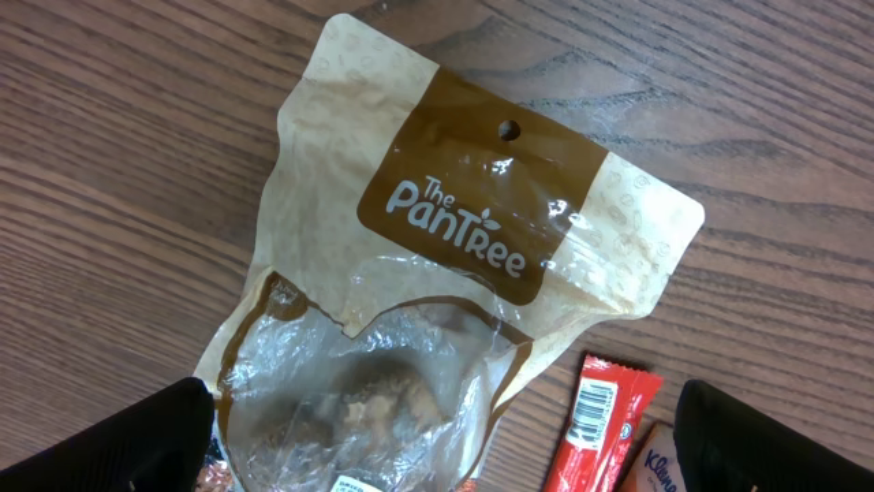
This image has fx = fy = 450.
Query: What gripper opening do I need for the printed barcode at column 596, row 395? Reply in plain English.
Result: I'd estimate 0.6 in.
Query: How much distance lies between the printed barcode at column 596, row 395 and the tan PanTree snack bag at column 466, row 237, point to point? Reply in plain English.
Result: 3.7 in or so.
